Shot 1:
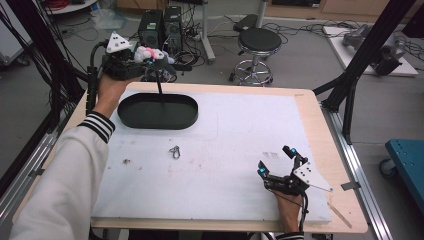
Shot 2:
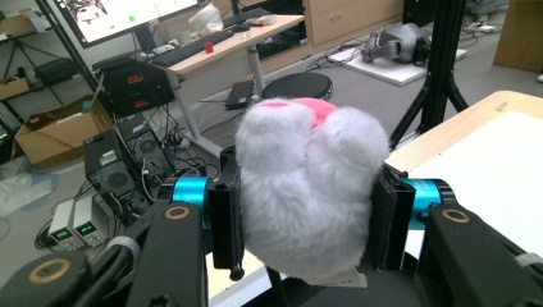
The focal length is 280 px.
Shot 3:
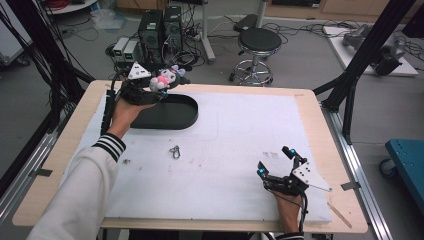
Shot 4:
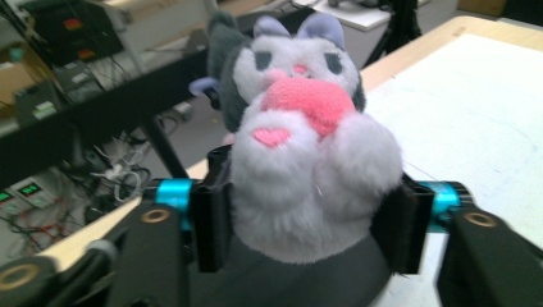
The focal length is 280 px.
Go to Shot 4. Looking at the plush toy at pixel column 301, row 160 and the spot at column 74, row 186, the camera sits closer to the plush toy at pixel column 301, row 160.
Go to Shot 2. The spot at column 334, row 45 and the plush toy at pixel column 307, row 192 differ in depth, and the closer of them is the plush toy at pixel column 307, row 192.
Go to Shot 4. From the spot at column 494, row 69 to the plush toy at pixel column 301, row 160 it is 1.6 ft.
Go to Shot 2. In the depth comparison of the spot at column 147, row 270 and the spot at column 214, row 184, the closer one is the spot at column 147, row 270.
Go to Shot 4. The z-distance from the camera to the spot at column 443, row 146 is 1.1 ft.
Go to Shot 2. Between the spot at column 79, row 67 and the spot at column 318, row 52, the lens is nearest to the spot at column 79, row 67.
